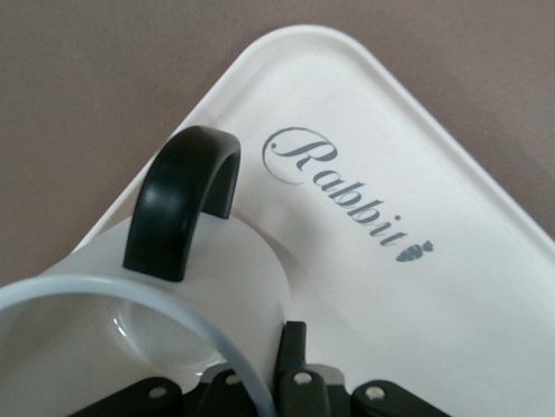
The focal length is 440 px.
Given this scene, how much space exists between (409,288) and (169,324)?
106 millimetres

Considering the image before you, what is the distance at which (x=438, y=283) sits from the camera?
0.195 metres

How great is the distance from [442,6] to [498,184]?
0.260ft

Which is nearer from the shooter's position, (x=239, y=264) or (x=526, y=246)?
(x=239, y=264)

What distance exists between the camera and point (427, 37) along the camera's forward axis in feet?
0.565

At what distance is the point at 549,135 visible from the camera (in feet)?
0.583

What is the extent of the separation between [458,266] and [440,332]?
34 millimetres

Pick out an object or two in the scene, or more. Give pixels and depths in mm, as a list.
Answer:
- white cup (114, 306): 185 mm

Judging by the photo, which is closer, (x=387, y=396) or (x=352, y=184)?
(x=387, y=396)

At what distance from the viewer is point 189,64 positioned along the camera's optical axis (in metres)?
0.182

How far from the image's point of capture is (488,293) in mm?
194

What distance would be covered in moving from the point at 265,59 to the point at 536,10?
0.366 feet

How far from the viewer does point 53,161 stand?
0.197 metres

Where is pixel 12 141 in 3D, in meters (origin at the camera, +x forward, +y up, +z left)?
(0.196, 0.029, 0.115)

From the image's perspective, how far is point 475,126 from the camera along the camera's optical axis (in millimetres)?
179

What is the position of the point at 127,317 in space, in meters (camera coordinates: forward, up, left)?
(0.186, -0.045, 0.062)

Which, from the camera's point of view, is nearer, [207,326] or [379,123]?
[207,326]

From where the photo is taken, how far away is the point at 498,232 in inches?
7.32
